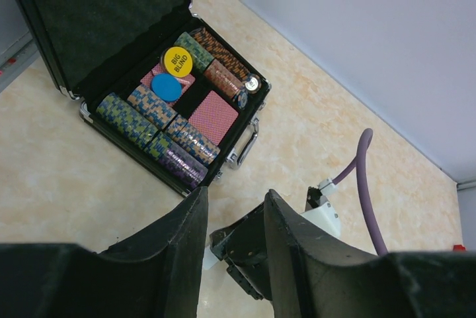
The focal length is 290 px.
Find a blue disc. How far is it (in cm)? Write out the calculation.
Pixel: (166, 86)
Opposite edges: (156, 75), (177, 99)
Size in the image = sqrt((177 - 156)**2 + (99 - 75)**2) = 32 px
True size ~ 4.9 cm
Depth = focal length * true size / size in the image = 290 * 4.9 / 32 = 44.4 cm
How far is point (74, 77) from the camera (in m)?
0.360
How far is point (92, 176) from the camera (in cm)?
38.7
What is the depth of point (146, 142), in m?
0.396
